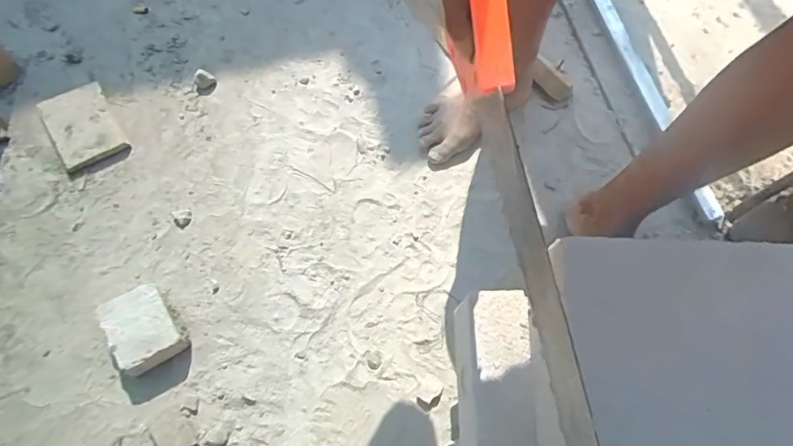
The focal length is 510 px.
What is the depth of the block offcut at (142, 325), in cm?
72.7
